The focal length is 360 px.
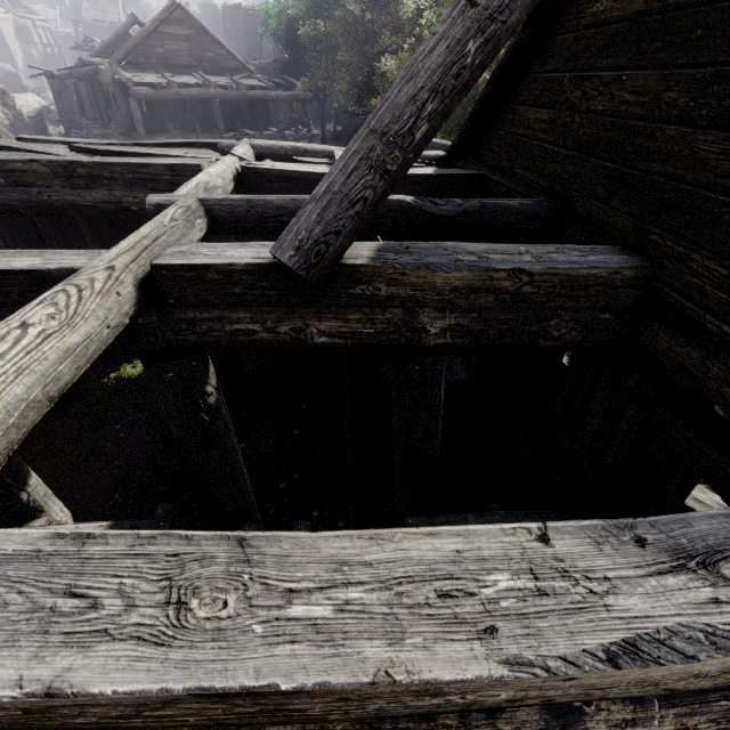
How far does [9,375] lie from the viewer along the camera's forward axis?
5.28 feet

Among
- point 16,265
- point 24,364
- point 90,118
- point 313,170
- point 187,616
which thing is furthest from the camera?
point 90,118

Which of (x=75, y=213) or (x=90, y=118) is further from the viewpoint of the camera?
(x=90, y=118)

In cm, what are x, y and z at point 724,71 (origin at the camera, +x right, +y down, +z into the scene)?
(250, -204, 253)

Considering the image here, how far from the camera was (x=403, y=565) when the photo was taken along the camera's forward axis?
3.71 ft

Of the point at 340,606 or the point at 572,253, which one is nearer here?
the point at 340,606

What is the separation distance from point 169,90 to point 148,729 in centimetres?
2752

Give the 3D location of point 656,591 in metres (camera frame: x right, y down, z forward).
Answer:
(0.90, 0.70, 1.12)

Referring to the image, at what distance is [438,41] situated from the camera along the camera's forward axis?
2.50m

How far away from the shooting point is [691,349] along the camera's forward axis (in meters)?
2.82

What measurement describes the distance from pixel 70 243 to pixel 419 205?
9.17 metres

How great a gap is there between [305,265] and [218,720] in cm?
230

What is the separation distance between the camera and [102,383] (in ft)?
30.2

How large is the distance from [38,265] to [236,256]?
4.60ft

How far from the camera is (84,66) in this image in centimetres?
2305

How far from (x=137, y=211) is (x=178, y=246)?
404 cm

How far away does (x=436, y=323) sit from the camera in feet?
10.2

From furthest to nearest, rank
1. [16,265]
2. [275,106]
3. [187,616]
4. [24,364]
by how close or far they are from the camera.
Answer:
1. [275,106]
2. [16,265]
3. [24,364]
4. [187,616]

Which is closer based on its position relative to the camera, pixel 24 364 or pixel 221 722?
pixel 221 722

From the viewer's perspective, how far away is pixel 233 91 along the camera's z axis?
74.0 ft

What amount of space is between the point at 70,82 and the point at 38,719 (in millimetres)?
51783

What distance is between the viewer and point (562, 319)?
10.6 ft

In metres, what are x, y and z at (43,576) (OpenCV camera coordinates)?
(-0.89, 0.58, 1.01)
